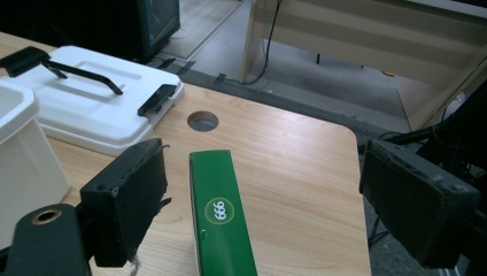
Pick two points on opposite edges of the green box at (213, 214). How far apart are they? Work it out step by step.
Real span ≈ 2.7 cm
Edges: (193, 218), (242, 210)
Span in pixels = √((242 − 193)² + (218 − 210)²) = 50 px
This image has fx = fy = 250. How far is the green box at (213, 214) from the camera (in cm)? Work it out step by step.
Depth = focal length × real span / span in pixels = 250 × 2.7 / 50 = 13.5 cm
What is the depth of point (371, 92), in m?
1.795
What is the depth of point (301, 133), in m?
0.407
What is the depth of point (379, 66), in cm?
135.8
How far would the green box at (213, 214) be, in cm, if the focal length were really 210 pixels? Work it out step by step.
Depth = focal length × real span / span in pixels = 210 × 2.7 / 50 = 11.3 cm
